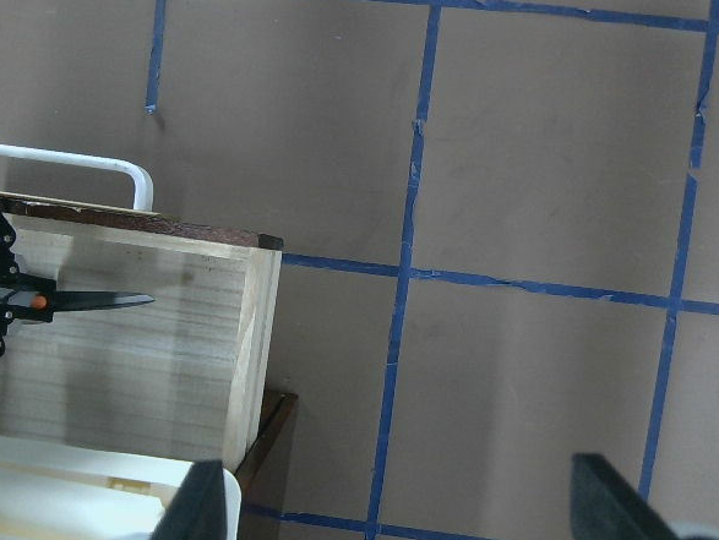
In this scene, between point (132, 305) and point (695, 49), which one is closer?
point (132, 305)

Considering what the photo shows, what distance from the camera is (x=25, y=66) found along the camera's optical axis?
1.680ft

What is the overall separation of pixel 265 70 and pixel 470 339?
11.96 inches

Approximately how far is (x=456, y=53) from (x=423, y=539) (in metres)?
0.441

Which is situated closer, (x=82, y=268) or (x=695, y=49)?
(x=82, y=268)

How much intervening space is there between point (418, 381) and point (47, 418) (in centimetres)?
29.8

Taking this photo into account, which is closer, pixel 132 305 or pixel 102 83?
pixel 132 305

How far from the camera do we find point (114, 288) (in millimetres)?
394

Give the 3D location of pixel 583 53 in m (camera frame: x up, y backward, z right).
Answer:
(0.188, -0.488, 0.194)

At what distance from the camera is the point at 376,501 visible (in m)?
0.526

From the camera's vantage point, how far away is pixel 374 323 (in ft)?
1.688

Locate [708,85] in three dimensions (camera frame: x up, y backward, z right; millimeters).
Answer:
(160, -485, 301)

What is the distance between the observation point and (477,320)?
0.510m

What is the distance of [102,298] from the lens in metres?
0.389

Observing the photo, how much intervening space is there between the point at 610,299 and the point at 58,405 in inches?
17.83

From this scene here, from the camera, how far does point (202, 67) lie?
0.505m

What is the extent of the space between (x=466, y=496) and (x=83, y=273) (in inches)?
14.85

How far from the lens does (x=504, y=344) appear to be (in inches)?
20.09

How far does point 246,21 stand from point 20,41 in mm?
211

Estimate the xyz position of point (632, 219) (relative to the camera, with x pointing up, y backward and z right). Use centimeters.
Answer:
(4.4, -49.7, 23.9)

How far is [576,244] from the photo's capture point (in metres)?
0.501
